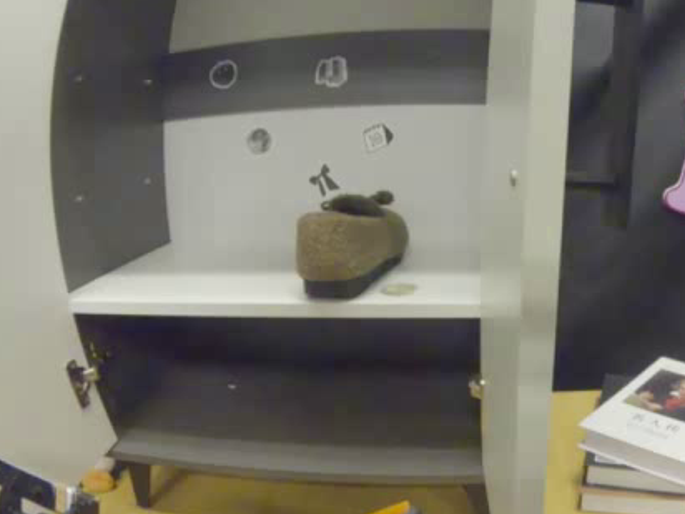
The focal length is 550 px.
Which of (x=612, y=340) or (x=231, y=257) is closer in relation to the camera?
(x=231, y=257)

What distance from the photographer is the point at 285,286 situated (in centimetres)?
56.8

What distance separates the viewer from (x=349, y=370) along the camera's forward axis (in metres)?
0.72

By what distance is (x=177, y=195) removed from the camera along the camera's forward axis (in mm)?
800

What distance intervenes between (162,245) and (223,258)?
0.486 feet

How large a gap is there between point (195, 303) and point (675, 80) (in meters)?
0.92

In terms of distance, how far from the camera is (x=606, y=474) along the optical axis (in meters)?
0.55

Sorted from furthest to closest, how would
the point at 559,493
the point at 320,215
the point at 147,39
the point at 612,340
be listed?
the point at 612,340 → the point at 147,39 → the point at 559,493 → the point at 320,215

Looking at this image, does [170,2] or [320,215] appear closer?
[320,215]

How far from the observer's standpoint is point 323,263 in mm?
495

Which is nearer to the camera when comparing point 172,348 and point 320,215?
point 320,215

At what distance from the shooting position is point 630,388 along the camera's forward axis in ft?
2.19

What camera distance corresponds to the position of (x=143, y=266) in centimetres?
68.2

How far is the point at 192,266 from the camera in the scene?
26.63 inches

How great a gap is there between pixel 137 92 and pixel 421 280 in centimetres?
50.4

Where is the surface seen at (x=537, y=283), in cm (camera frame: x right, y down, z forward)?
(7.7, 1.2, 19.9)

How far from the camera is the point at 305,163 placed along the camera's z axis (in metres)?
0.76

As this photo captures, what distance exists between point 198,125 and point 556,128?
0.68 meters

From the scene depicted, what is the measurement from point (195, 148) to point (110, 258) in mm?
230

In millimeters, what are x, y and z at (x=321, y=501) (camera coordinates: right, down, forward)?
(-49, 339, 610)

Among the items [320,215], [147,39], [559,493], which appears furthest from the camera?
[147,39]

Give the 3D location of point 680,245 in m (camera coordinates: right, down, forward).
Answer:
(0.633, -0.036, 0.860)

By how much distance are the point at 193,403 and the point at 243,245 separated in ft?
0.86
